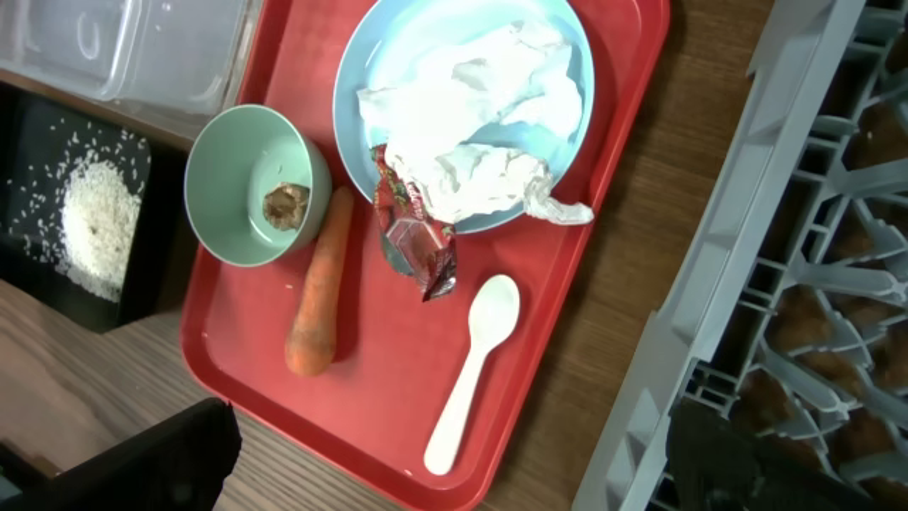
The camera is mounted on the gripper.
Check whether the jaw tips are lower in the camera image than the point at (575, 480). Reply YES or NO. NO.
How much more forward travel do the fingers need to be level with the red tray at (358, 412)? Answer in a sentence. In the pointing direction, the distance still to close between the jaws and the red tray at (358, 412) is 209 millimetres.
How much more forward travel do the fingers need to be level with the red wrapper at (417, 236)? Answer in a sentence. In the pointing direction, the distance still to close between the jaws and the red wrapper at (417, 236) is 215 millimetres.
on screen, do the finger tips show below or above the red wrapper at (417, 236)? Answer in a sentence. The finger tips appear below the red wrapper at (417, 236) in the frame.
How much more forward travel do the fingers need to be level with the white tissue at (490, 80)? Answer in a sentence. In the pointing direction, the distance still to close between the jaws and the white tissue at (490, 80) is 232 millimetres.
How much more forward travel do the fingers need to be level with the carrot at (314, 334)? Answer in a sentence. In the pointing direction, the distance still to close between the jaws and the carrot at (314, 334) is 211 millimetres.
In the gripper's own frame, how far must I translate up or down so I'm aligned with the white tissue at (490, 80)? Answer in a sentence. The gripper's vertical error to the white tissue at (490, 80), expressed in its own frame, is 51 millimetres up.
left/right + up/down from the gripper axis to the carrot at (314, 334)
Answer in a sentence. In the gripper frame, pointing the fingers straight at the carrot at (314, 334) calls for a shift of 101 millimetres to the left and 123 millimetres down.
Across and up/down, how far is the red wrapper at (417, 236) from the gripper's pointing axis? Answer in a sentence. To center the red wrapper at (417, 236) on the tool axis, the gripper moves 23 millimetres to the left and 46 millimetres down.
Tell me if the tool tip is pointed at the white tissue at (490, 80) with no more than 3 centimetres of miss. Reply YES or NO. NO
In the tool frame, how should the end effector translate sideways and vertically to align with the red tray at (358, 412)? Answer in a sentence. The in-plane displacement from the gripper axis to the red tray at (358, 412) amounts to 74 millimetres to the left and 196 millimetres down.
